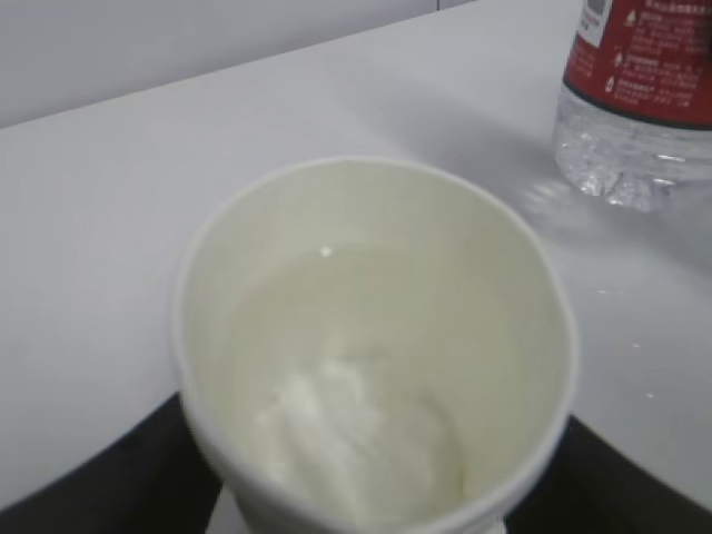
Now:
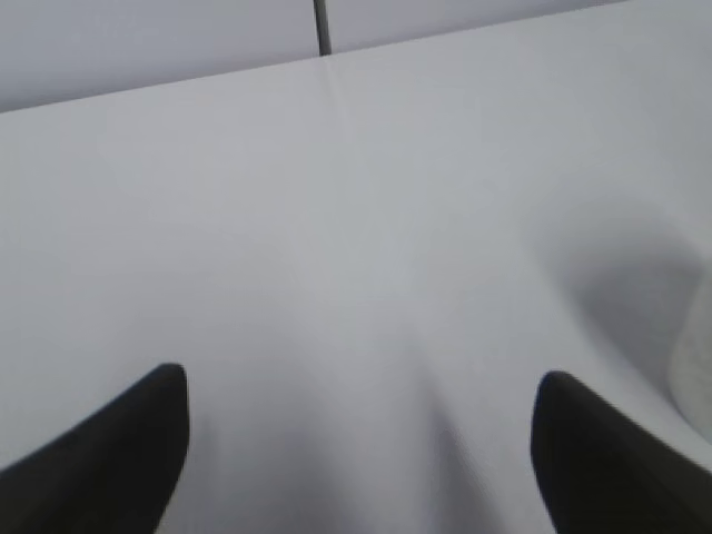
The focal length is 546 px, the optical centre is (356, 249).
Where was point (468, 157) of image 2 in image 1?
[71, 249]
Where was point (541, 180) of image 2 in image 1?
[159, 263]
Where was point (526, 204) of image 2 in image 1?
[132, 298]
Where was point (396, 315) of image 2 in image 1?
out of view
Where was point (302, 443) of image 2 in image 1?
out of view
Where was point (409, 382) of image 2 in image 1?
out of view
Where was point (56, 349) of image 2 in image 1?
out of view
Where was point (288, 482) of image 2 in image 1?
out of view
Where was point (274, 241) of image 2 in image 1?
out of view
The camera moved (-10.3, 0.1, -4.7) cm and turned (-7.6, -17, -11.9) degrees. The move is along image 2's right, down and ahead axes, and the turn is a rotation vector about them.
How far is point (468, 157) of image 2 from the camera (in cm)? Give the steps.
Match in image 1: (71, 249)
Lens distortion: small
Without the rotation = (71, 249) rotated by (7.6, 17, 11.9) degrees = (263, 142)
Shift in x = 263 − 468 = -205 px
Pixels from centre = 263 − 356 = -93 px
Depth = (focal length × move right − pixels from centre × move ahead) / shift = (546 × (-10.3) − (-93) × (-4.7)) / (-205) = (-5623.8 − 437.1) / (-205) = -6060.9 / (-205) = 29.6 cm
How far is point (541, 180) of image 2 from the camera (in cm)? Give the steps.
Match in image 1: (159, 263)
Lens distortion: small
Without the rotation = (159, 263) rotated by (7.6, 17, 11.9) degrees = (336, 169)
Shift in x = 336 − 541 = -205 px
Pixels from centre = 336 − 356 = -20 px
Depth = (focal length × move right − pixels from centre × move ahead) / shift = (546 × (-10.3) − (-20) × (-4.7)) / (-205) = (-5623.8 − 94) / (-205) = -5717.8 / (-205) = 27.9 cm
